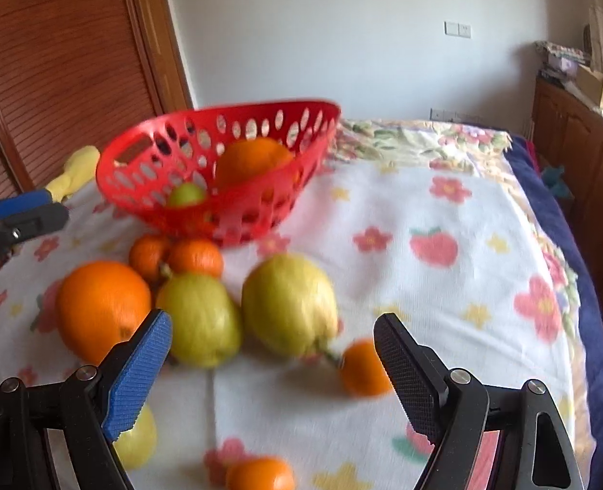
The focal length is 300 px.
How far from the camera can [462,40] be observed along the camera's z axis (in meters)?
1.304

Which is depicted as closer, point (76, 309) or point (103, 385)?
point (103, 385)

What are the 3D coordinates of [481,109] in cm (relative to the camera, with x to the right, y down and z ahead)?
(123.2, -87.3, 157.1)

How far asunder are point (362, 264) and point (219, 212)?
0.411ft

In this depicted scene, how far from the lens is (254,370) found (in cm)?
18.7

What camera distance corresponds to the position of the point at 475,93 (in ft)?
4.971

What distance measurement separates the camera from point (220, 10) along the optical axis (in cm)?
152.1

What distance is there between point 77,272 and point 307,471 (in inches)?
7.46

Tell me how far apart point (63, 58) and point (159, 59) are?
123.2 centimetres

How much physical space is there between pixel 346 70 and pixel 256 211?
187.1 cm

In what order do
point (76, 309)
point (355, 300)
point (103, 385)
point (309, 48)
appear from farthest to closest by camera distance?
point (309, 48), point (355, 300), point (76, 309), point (103, 385)

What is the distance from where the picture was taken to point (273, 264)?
18.0 cm

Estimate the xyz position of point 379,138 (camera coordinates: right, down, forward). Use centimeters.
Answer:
(30.3, -39.6, 104.7)

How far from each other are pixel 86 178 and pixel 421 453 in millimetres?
799

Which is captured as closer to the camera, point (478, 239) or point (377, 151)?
point (478, 239)

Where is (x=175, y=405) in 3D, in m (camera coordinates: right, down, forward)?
(-0.082, 0.110, 0.167)

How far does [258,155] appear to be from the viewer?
10.12 inches

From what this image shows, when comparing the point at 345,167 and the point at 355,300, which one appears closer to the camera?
the point at 355,300

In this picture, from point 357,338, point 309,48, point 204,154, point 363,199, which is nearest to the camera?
point 357,338

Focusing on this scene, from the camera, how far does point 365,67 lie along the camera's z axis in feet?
5.376

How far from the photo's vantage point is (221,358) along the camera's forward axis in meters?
0.175

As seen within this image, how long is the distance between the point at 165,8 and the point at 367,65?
1.509 meters

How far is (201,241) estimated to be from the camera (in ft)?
0.752
